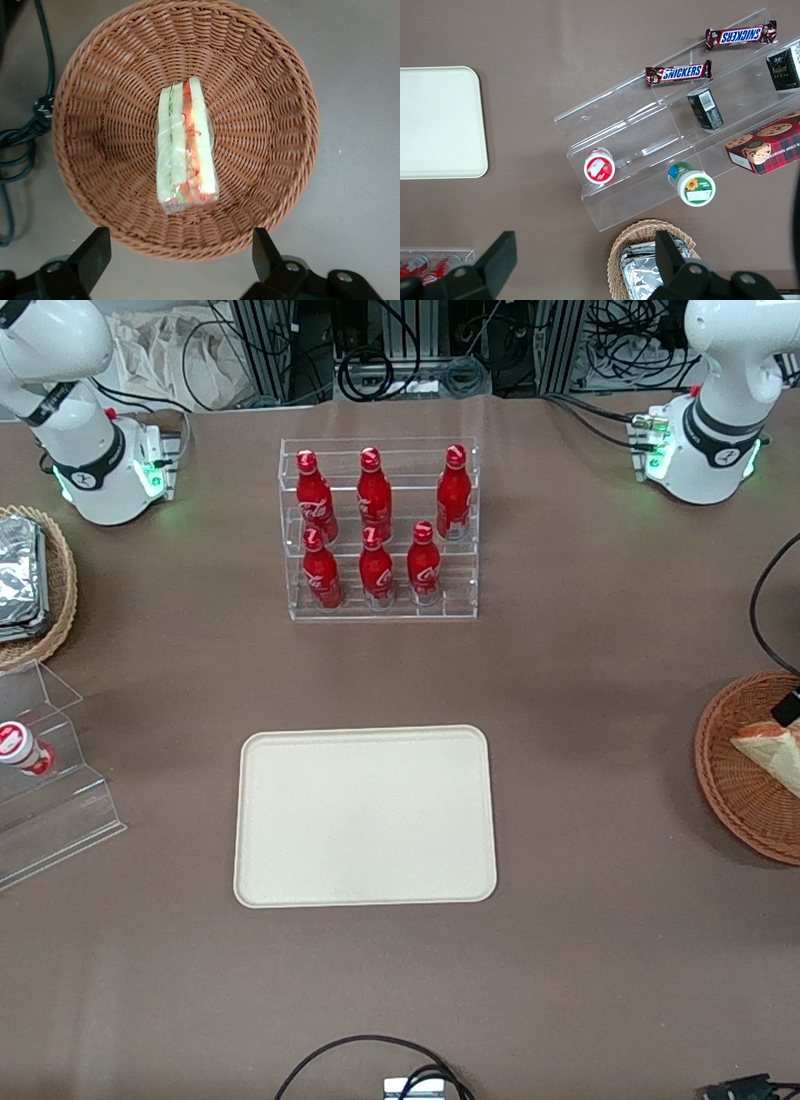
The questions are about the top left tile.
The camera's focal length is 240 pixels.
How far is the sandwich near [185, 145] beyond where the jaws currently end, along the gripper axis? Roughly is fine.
6cm from the fingertips.
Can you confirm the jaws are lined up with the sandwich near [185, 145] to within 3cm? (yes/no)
no
